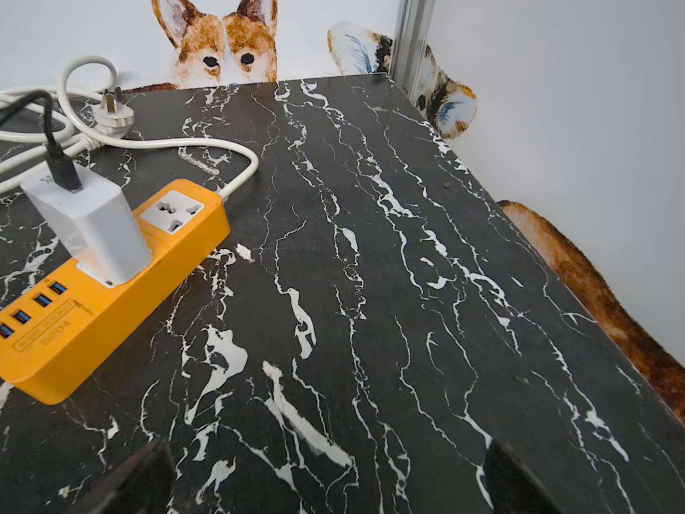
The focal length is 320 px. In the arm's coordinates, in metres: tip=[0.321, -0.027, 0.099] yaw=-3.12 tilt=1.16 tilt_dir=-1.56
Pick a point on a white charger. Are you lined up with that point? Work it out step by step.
White charger: at (91, 219)
Spot straight below the gripper: (325, 501)
Gap right in the picture ≈ -0.126 m
Gap up in the picture ≈ 0.103 m
Picture right, in the arm's axes = (cos(yaw), sin(yaw)) = (cos(-3.12), sin(-3.12)) = (-1.000, -0.022)
Picture up, in the arm's axes = (-sin(yaw), cos(yaw)) = (0.022, -1.000)
Move = gap right × picture right + gap up × picture up = -0.126 × (-1.000, -0.022) + 0.103 × (0.022, -1.000) = (0.128, -0.100) m
Goal = tip + move = (0.321, -0.027) + (0.128, -0.100) = (0.449, -0.127) m
Distance to move = √(0.128² + (-0.100)²) = 0.162 m
Lined up (within 0.02 m)? 0.162 ≥ 0.02, so no
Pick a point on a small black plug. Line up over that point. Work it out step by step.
Small black plug: at (62, 169)
Spot straight below the gripper: (325, 501)
Gap right in the picture ≈ -0.138 m
Gap up in the picture ≈ 0.118 m
Picture right, in the arm's axes = (cos(yaw), sin(yaw)) = (cos(-3.12), sin(-3.12)) = (-1.000, -0.022)
Picture up, in the arm's axes = (-sin(yaw), cos(yaw)) = (0.022, -1.000)
Move = gap right × picture right + gap up × picture up = -0.138 × (-1.000, -0.022) + 0.118 × (0.022, -1.000) = (0.141, -0.115) m
Goal = tip + move = (0.321, -0.027) + (0.141, -0.115) = (0.462, -0.142) m
Distance to move = √(0.141² + (-0.115)²) = 0.182 m
Lined up already (within 0.02 m)? 0.182 ≥ 0.02, so no
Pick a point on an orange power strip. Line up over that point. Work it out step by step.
Orange power strip: at (46, 342)
Spot straight below the gripper: (325, 501)
Gap right in the picture ≈ -0.154 m
Gap up in the picture ≈ 0.061 m
Picture right, in the arm's axes = (cos(yaw), sin(yaw)) = (cos(-3.12), sin(-3.12)) = (-1.000, -0.022)
Picture up, in the arm's axes = (-sin(yaw), cos(yaw)) = (0.022, -1.000)
Move = gap right × picture right + gap up × picture up = -0.154 × (-1.000, -0.022) + 0.061 × (0.022, -1.000) = (0.155, -0.058) m
Goal = tip + move = (0.321, -0.027) + (0.155, -0.058) = (0.476, -0.085) m
Distance to move = √(0.155² + (-0.058)²) = 0.165 m
Lined up already (within 0.02 m)? 0.165 ≥ 0.02, so no
